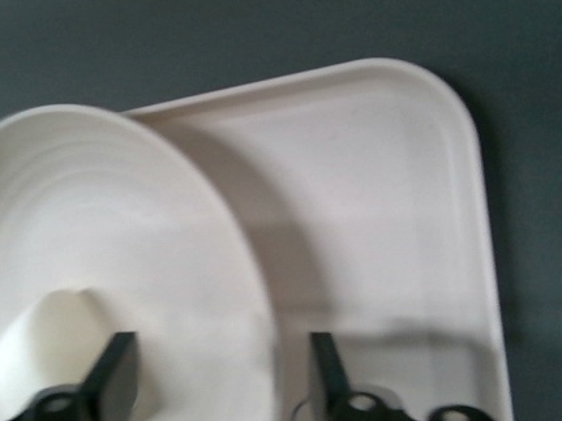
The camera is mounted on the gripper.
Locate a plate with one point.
[85, 211]
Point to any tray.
[385, 198]
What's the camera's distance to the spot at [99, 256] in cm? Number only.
22.5
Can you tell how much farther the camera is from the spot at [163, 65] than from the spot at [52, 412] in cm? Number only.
10.2
